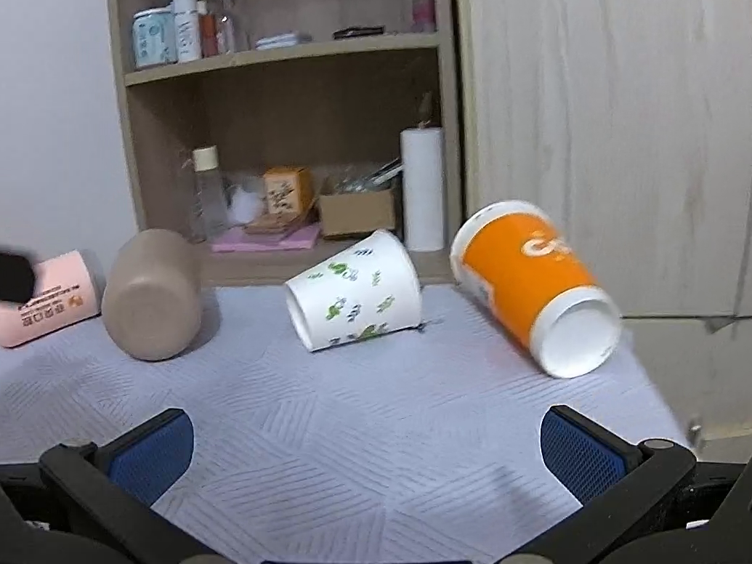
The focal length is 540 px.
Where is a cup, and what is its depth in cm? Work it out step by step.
Position in the image: (365, 293)
Endpoints: (342, 251), (364, 339)
Size in the image = √((364 − 342)² + (339 − 251)²) = 91 px
Actual size ≈ 6.2 cm
Distance = focal length × actual size / size in the image = 540 × 6.2 / 91 = 36.8 cm
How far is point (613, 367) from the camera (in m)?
0.329
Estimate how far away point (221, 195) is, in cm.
91.8
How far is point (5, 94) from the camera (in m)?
1.090
